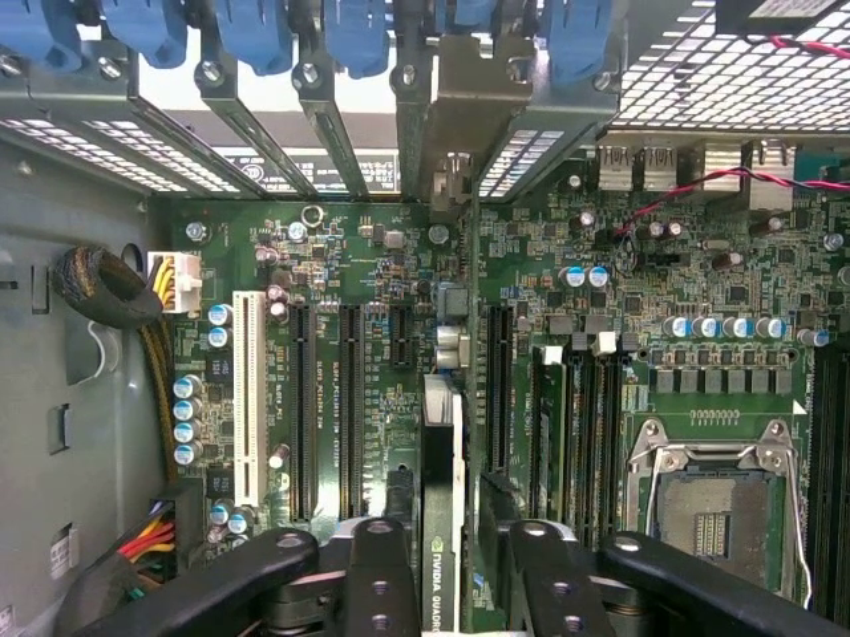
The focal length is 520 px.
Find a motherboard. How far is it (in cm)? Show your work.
Location: (624, 365)
Edges: (179, 422), (815, 395)
Size in the image = sqrt((815 - 179)^2 + (422 - 395)^2) = 637 px
Physical size ≈ 27.2 cm
Distance from the camera = focal length * physical size / size in the image = 520 * 27.2 / 637 = 22.2 cm
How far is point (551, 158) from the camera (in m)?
0.150
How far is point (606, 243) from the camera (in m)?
0.218
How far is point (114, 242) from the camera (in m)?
0.187
